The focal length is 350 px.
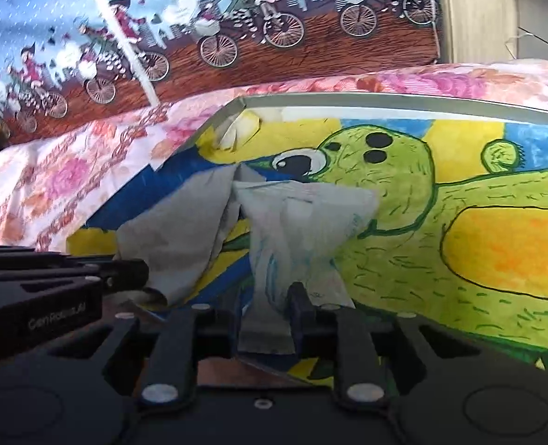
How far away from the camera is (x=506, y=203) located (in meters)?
0.189

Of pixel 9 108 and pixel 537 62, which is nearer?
pixel 537 62

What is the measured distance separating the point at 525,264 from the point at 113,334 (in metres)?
0.196

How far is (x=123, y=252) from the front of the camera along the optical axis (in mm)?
210

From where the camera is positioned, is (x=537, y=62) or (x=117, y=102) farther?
(x=117, y=102)

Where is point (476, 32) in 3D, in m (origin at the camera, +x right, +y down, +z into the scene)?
(0.567, -0.536, 0.743)

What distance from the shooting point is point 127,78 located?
0.869 meters

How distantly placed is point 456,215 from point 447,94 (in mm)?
168

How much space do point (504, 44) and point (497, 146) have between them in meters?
0.830

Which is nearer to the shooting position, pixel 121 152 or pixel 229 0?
pixel 121 152

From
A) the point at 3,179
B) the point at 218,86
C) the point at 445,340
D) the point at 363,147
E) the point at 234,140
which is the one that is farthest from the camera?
the point at 218,86

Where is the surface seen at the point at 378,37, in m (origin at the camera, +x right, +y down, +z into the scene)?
(0.279, -0.494, 0.801)

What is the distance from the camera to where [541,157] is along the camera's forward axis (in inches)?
8.30

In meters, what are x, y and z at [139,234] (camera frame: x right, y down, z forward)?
(-0.090, 0.008, 0.220)

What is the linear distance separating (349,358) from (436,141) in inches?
9.37

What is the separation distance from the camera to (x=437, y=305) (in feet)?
0.515

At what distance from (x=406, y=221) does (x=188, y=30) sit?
0.824 m

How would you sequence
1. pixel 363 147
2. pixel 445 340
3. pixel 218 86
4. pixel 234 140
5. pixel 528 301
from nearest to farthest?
1. pixel 445 340
2. pixel 528 301
3. pixel 363 147
4. pixel 234 140
5. pixel 218 86

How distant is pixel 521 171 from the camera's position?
0.206m

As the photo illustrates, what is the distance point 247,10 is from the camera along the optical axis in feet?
2.479

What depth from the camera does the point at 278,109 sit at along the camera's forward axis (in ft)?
1.154

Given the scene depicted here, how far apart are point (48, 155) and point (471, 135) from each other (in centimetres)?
60.7

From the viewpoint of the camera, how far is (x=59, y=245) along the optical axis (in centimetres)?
29.4
